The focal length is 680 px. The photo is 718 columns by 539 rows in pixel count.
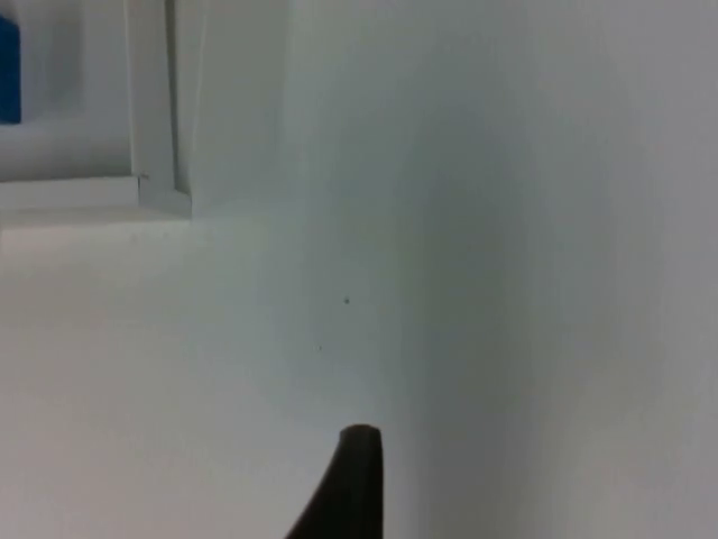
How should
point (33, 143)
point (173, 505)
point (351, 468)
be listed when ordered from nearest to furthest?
point (351, 468), point (173, 505), point (33, 143)

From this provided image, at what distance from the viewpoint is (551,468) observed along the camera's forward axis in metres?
0.332

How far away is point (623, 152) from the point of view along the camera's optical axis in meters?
0.349

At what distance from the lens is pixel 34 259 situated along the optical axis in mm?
356

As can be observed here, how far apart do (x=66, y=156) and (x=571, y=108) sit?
10.36 inches

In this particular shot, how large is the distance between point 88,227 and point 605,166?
267 millimetres

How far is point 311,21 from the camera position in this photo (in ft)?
1.198

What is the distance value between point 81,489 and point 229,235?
0.145 m

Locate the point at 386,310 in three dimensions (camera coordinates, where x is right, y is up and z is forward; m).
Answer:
(0.015, -0.011, 0.345)

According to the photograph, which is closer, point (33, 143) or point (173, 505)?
point (173, 505)

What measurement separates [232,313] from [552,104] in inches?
7.71

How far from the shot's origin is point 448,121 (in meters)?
0.355

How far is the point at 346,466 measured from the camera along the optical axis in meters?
0.099

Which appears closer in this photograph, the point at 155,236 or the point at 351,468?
the point at 351,468

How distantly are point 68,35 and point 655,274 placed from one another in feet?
1.082

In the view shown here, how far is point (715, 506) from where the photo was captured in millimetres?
327

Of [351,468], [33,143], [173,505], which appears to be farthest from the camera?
[33,143]

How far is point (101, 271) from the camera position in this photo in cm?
35.4

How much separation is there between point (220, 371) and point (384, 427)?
0.087 metres

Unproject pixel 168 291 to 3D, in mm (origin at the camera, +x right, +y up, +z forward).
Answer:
(-97, -1, 351)

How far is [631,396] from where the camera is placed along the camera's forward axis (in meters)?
0.334

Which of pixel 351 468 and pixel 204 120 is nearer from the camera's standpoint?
pixel 351 468

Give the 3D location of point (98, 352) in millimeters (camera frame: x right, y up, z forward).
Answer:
(-131, -32, 349)
